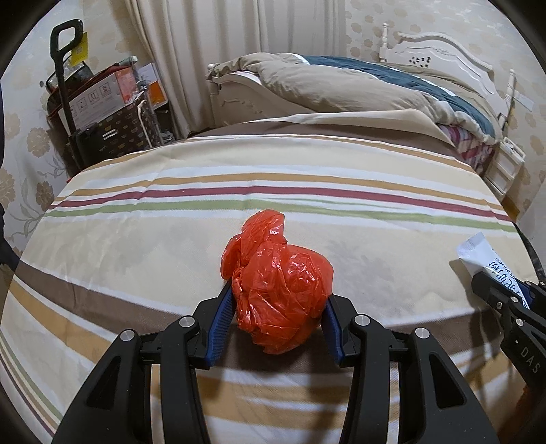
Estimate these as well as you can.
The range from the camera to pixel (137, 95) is eighty-four centimetres.
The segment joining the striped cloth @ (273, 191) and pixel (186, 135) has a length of one hundred seventy-six centimetres.
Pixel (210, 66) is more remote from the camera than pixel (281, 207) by ninety-five centimetres.
